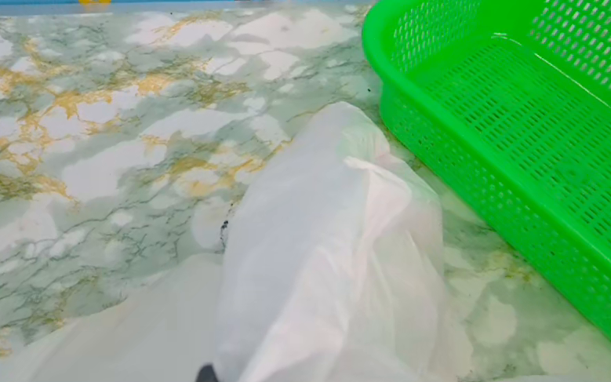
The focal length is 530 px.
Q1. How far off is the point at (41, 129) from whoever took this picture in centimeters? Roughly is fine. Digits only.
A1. 45

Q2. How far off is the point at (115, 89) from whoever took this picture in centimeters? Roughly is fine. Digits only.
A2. 49

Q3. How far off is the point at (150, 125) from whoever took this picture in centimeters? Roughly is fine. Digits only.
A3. 47

